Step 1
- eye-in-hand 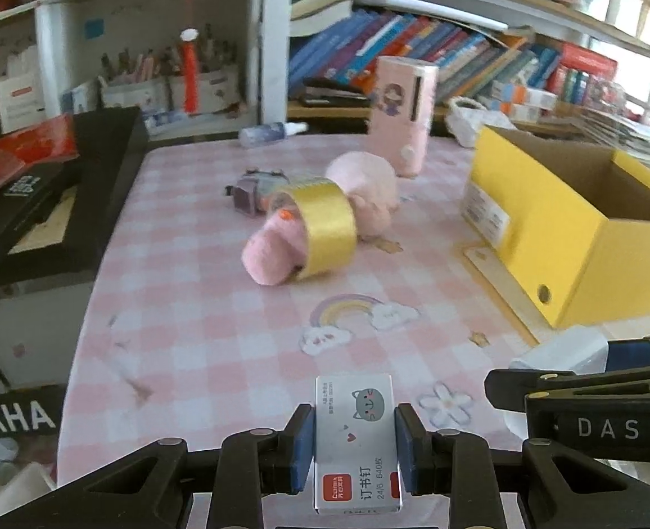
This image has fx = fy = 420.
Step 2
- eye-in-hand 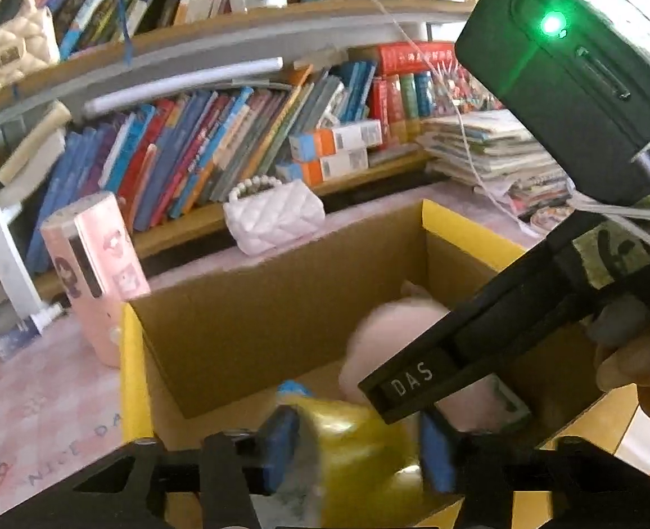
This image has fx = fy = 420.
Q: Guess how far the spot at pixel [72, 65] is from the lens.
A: 17.9 inches.
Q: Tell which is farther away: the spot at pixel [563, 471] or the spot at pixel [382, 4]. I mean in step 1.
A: The spot at pixel [382, 4].
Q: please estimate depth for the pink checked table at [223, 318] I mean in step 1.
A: 13.4 inches.
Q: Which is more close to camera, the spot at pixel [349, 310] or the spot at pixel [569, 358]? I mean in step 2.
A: The spot at pixel [569, 358].
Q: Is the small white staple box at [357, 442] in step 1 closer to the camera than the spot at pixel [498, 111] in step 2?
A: Yes.
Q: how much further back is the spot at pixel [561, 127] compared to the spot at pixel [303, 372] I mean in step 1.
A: 22.4 inches.
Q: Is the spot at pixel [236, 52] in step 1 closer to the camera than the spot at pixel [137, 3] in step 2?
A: No.
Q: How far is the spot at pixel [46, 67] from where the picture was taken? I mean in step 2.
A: 16.5 inches.
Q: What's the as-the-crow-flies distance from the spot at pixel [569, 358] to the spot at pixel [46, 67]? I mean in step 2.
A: 25.3 inches.
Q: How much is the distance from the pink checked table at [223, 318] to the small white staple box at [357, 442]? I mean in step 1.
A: 9.2 inches.
